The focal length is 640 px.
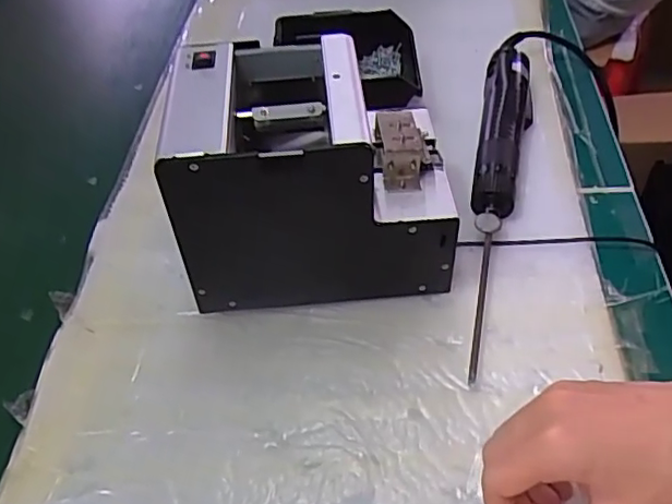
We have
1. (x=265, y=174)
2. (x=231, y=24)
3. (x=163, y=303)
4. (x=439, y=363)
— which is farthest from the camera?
(x=231, y=24)

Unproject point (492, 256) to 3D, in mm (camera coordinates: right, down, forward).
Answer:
(117, 4, 480)

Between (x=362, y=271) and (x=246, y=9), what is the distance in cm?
47.3

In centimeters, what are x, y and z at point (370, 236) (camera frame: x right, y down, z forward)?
(2.2, -1.0, 41.6)

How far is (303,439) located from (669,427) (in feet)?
0.665

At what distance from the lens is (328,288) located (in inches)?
17.76

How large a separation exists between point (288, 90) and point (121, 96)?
325 millimetres

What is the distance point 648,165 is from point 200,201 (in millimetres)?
939

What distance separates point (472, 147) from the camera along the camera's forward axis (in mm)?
619

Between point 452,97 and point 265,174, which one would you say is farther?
point 452,97

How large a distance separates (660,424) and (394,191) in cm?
21.1

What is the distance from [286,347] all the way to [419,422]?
10.6 centimetres

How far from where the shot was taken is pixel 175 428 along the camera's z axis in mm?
405

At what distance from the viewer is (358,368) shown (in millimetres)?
427

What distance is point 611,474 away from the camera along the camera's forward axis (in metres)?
0.288

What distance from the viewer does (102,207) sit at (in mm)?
564

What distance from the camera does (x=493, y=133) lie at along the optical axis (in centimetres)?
53.0

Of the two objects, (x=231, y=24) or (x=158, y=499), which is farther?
(x=231, y=24)

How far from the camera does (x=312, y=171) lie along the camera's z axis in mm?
372

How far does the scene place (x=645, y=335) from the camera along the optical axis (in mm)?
431

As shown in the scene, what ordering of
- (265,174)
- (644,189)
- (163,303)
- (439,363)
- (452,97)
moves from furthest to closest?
(644,189) → (452,97) → (163,303) → (439,363) → (265,174)

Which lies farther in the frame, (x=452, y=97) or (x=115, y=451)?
(x=452, y=97)

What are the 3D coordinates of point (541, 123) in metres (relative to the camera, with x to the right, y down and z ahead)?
(0.187, -0.117, 0.585)
